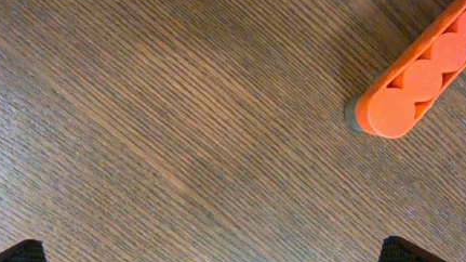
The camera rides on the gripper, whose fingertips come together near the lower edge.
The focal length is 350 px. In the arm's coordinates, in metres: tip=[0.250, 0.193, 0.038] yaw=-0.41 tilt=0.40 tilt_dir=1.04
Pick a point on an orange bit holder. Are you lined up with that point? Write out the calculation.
Orange bit holder: pixel (385, 112)
Going straight down, the gripper lands at: (206, 206)
Gap right in the image ≈ 0.063 m
Gap up in the image ≈ 0.040 m
Image right, in the arm's axes = (cos(yaw), sin(yaw)) = (cos(-0.41), sin(-0.41)) = (0.917, -0.399)
Image up, in the arm's axes = (-sin(yaw), cos(yaw)) = (0.399, 0.917)
Move = gap right × image right + gap up × image up = 0.063 × (0.917, -0.399) + 0.040 × (0.399, 0.917) = (0.074, 0.012) m
Target = tip + move = (0.250, 0.193) + (0.074, 0.012) = (0.324, 0.205) m
Length of the move = √(0.074² + 0.012²) = 0.075 m
Lined up (within 0.02 m)? 0.075 ≥ 0.02, so no
